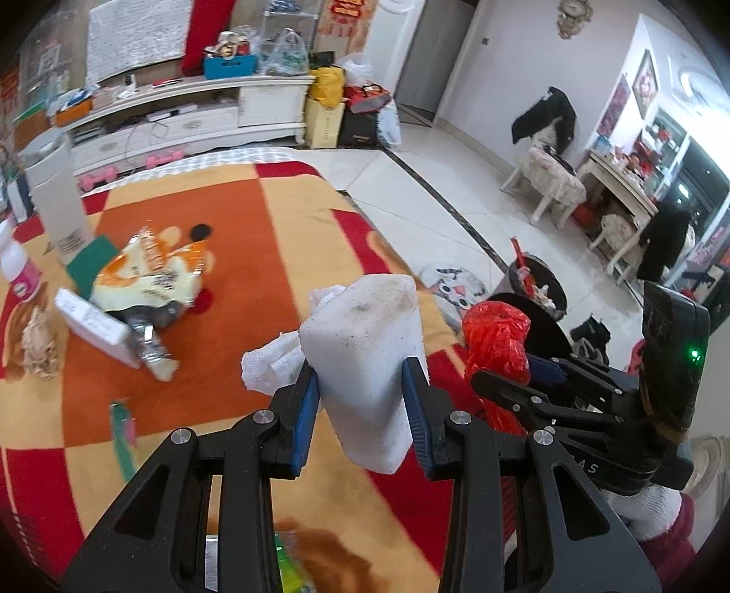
| the point at (x=480, y=102) vs the point at (x=256, y=164) depth delta | 1893 mm |
| the point at (x=430, y=341) depth from viewpoint | 274 mm |
| the point at (x=516, y=162) z distance from camera | 2209 mm |
| z offset the point at (x=594, y=335) from the point at (x=482, y=293) | 138 mm |
| the point at (x=324, y=70) z-depth | 1247 mm |
